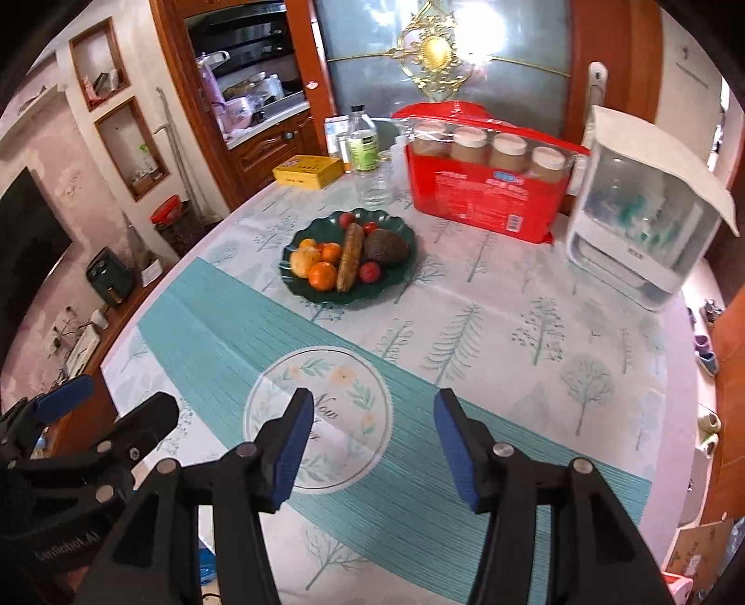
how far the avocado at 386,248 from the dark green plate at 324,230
17.2 cm.

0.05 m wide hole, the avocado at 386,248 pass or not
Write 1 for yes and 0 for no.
0

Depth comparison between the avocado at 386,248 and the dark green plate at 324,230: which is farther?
The dark green plate.

